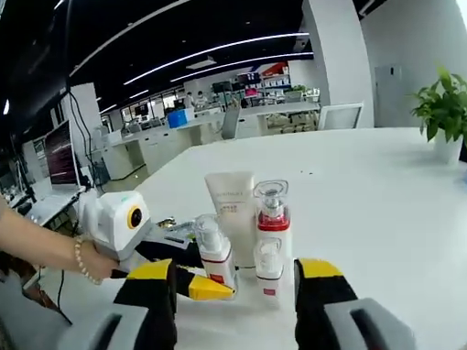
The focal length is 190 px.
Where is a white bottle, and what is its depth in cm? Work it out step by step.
Location: (213, 243)
Opposite edges: (200, 257), (231, 249)
Span in the image = sqrt((231 - 200)**2 + (257 - 249)**2) = 32 px
Real span ~ 3.0 cm
Distance = focal length * real span / span in the image = 190 * 3.0 / 32 = 17.8 cm
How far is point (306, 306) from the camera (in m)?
0.060
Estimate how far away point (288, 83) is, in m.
5.327
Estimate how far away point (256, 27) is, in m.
3.384
